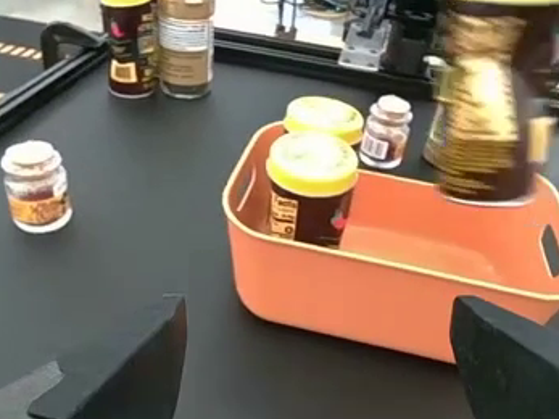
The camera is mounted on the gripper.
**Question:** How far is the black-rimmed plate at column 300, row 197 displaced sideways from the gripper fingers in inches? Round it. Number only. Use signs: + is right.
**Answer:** not found

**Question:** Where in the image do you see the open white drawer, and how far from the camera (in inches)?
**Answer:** can't see any open white drawer

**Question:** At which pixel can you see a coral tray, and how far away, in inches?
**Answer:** column 508, row 255, 15 inches

